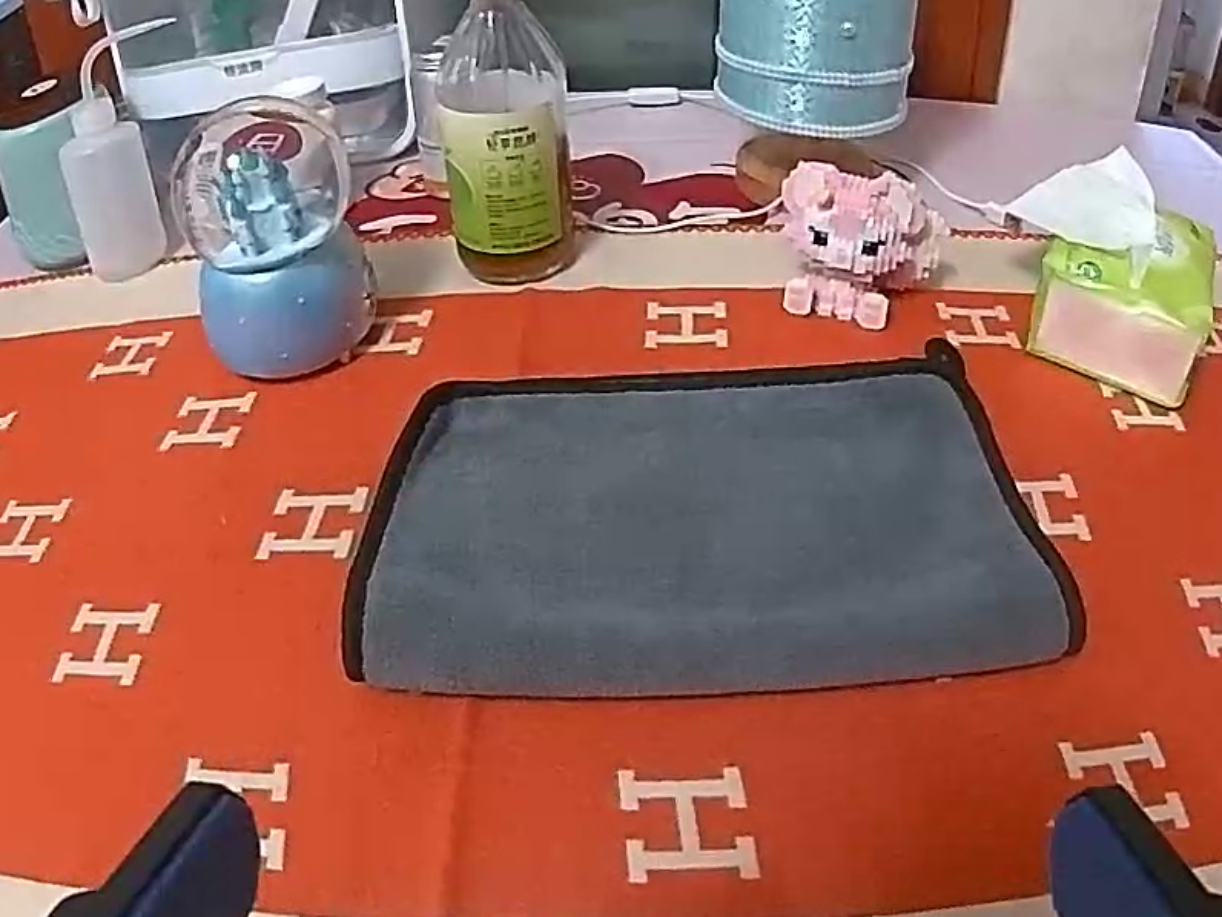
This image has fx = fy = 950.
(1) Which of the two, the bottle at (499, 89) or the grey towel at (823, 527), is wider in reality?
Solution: the grey towel
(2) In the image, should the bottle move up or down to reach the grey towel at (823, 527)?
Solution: down
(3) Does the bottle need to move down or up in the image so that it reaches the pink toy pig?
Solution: down
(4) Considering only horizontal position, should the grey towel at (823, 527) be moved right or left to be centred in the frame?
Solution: left
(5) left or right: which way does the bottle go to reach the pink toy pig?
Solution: right
